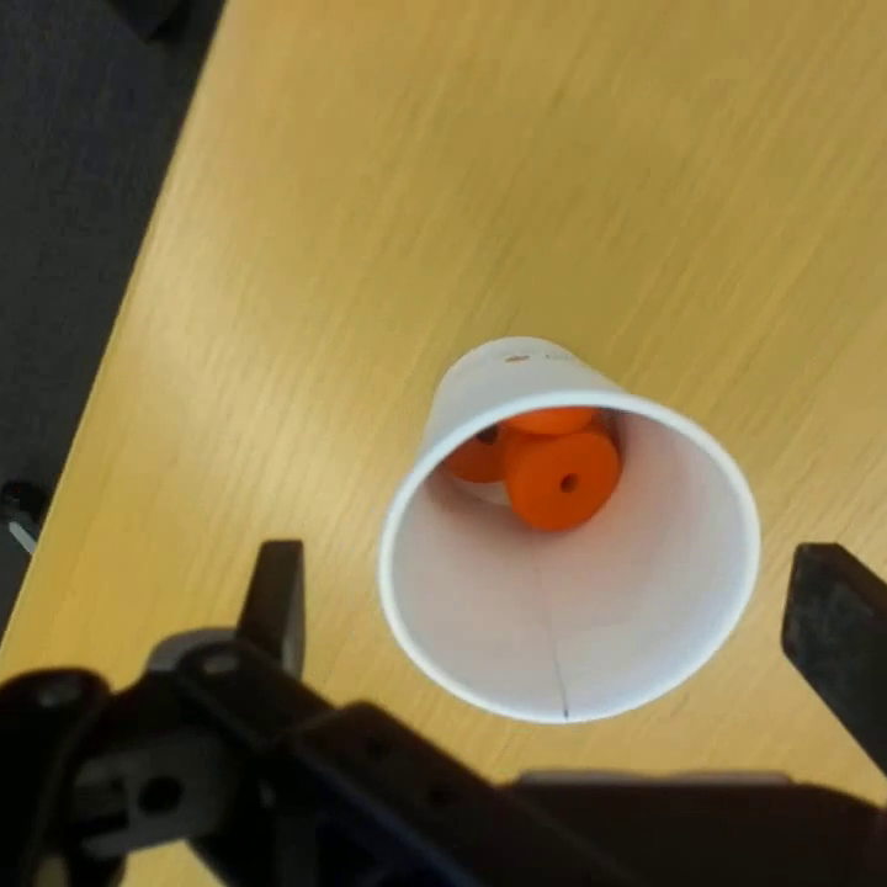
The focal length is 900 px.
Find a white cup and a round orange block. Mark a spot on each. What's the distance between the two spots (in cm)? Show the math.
White cup: at (557, 623), depth ≈ 25.3 cm
Round orange block: at (563, 469), depth ≈ 29.7 cm
Difference in the image plane ≈ 4.3 cm
Depth difference = 29.7 - 25.3 = 4.4 cm
Total distance = sqrt(difference in the image plane^2 + depth difference^2) = sqrt(4.3^2 + 4.4^2) = 6.2 cm
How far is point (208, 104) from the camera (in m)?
0.28
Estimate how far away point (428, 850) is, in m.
0.08
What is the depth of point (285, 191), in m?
0.29
